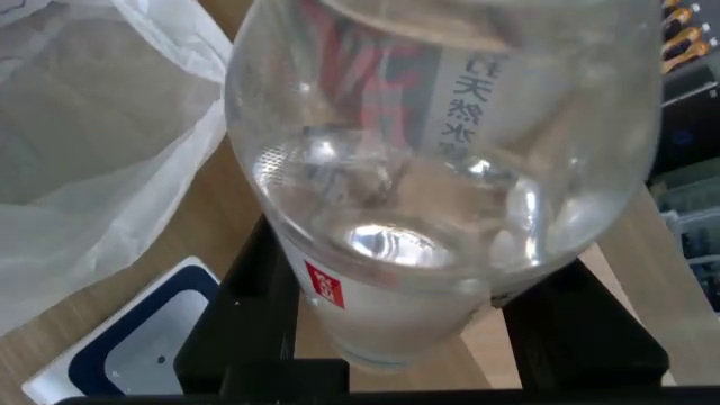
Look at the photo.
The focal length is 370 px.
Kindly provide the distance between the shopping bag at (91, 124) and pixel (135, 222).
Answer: roughly 4.5 inches
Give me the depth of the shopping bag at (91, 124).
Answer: roughly 11.5 inches
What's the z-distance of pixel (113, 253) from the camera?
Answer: roughly 8.3 inches
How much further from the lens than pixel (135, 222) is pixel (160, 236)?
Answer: roughly 2.0 inches
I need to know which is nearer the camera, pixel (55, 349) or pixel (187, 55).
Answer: pixel (55, 349)
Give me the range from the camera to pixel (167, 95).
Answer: roughly 13.2 inches
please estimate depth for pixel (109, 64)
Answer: roughly 12.3 inches
